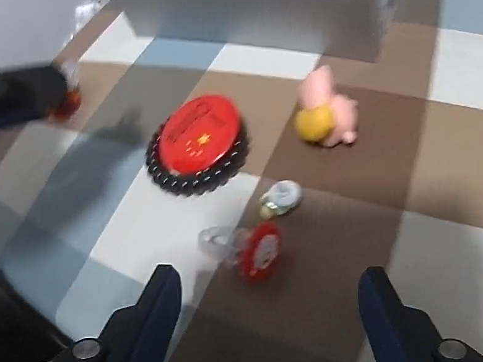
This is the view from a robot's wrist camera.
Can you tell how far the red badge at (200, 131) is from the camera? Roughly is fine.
The red badge at (200, 131) lies at roughly 17 centimetres from the camera.
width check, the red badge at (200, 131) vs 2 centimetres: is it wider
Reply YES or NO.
YES
